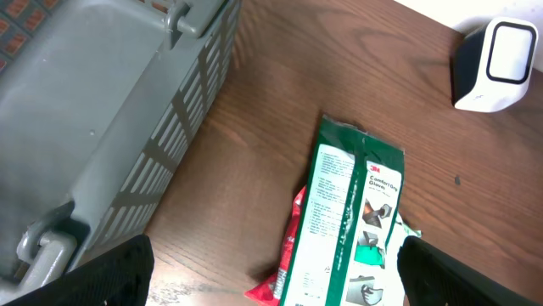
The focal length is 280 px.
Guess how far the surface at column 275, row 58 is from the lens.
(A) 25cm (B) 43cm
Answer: B
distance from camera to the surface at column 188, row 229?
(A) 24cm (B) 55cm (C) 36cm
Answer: C
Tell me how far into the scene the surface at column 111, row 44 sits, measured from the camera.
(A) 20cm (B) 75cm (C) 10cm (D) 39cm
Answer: D
